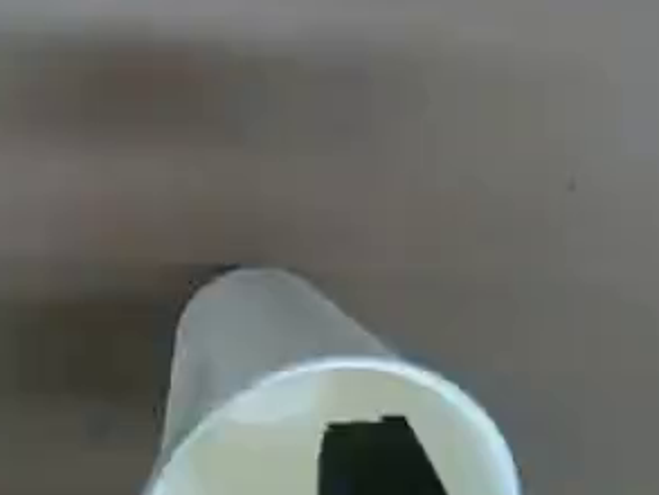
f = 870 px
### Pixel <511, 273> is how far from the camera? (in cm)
The depth is 30.1 cm.

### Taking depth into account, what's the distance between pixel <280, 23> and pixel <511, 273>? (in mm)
The distance is about 113 mm.

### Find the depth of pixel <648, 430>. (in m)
Roughly 0.327 m.

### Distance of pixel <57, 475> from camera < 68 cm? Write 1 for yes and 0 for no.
1

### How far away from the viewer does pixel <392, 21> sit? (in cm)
Its depth is about 27.2 cm.

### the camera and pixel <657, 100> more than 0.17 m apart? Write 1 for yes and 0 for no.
1

